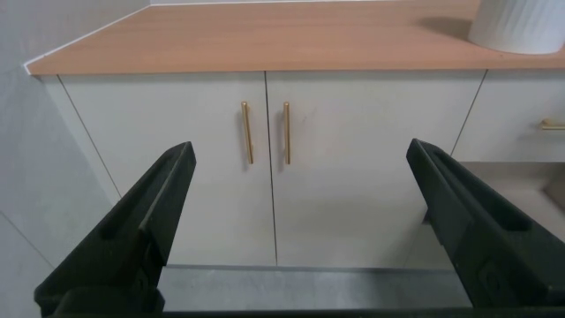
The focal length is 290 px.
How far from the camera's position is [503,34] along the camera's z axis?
1.641ft

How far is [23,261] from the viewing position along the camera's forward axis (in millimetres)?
527

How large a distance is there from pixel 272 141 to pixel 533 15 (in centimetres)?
50.7

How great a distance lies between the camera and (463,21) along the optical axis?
0.703 meters

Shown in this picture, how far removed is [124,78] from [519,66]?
71.5 centimetres

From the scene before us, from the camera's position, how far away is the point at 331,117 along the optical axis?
1.903 ft

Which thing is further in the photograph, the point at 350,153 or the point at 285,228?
the point at 285,228

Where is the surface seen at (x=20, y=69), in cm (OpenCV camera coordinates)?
(-47.3, -17.0, 51.4)

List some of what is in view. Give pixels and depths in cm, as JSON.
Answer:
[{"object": "cabinet doors", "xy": [264, 203], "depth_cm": 75.7}]

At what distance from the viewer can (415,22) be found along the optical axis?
71.3 cm

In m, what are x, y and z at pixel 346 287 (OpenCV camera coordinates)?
(0.232, 0.444, 1.015)

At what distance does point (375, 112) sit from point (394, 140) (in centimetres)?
8.5

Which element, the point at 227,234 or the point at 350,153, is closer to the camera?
the point at 350,153

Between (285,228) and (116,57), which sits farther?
(285,228)

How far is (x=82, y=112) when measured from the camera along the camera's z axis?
1.931 ft

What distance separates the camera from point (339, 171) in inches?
26.57

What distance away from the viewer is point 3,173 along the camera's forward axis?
0.485 m

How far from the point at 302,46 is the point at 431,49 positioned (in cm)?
24.9
